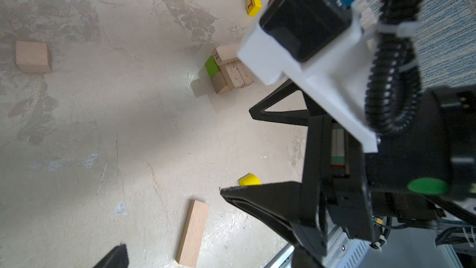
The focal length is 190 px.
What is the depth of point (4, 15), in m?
0.25
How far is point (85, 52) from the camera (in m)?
0.28
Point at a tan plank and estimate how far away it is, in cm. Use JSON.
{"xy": [197, 216], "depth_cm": 27.0}
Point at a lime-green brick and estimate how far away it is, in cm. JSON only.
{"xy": [212, 68], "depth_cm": 35.1}
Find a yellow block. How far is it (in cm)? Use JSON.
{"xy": [253, 4], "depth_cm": 44.7}
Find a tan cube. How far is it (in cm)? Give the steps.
Position in the image: (34, 61)
Edge pixels: (33, 42), (33, 72)
Size in the image = 72 − 42 = 30 px
Actual size ≈ 3.5 cm
Distance = focal length × actual size ÷ size in the image = 190 × 3.5 ÷ 30 = 22.2 cm
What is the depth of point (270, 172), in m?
0.37
